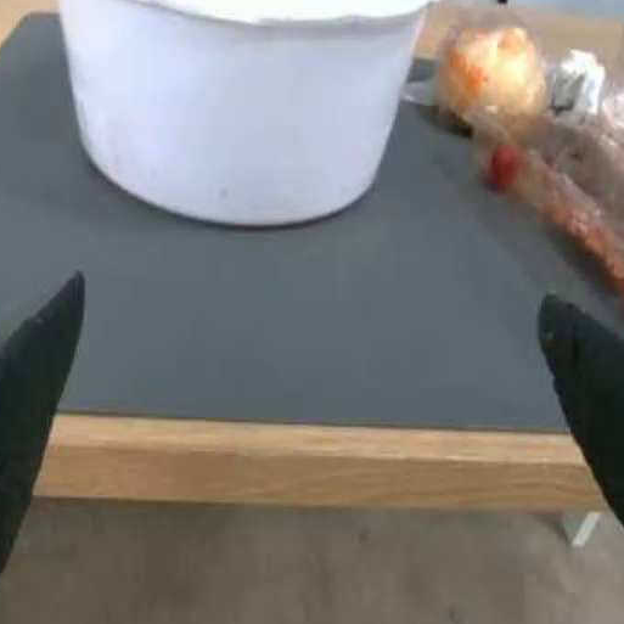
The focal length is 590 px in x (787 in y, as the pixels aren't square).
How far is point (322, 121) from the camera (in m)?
0.30
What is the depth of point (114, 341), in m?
0.26
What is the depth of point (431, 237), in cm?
34.8
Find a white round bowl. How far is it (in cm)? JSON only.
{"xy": [241, 38], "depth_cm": 26.9}
